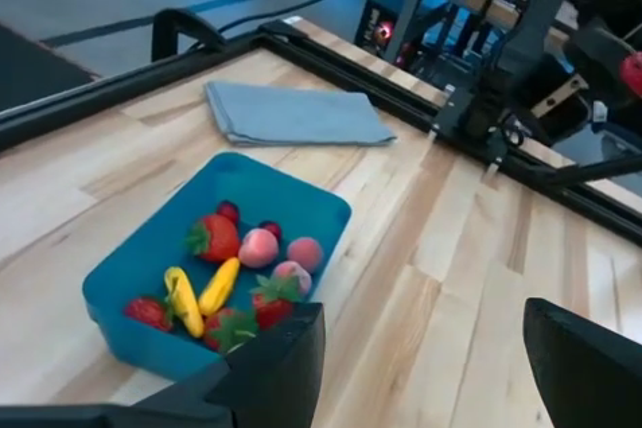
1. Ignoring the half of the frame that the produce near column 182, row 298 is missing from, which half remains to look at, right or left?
left
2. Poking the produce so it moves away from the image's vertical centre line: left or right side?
right
